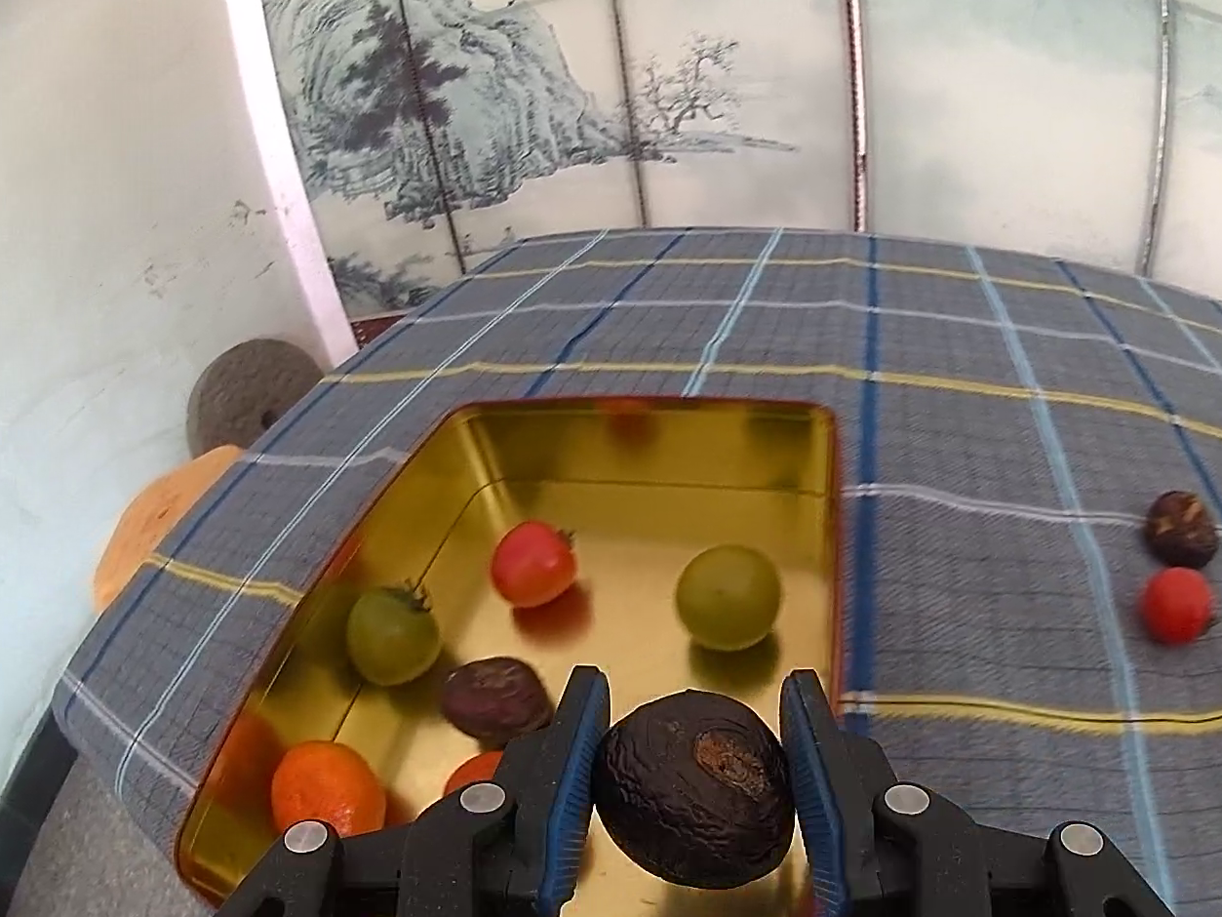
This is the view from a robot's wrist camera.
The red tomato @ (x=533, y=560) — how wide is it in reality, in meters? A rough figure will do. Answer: approximately 0.03 meters
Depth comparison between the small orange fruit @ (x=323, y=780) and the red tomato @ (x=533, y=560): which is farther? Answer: the red tomato
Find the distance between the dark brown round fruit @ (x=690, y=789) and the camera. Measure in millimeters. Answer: approximately 91 millimeters
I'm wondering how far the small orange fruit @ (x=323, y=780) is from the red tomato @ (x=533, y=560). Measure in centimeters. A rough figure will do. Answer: approximately 11 centimeters
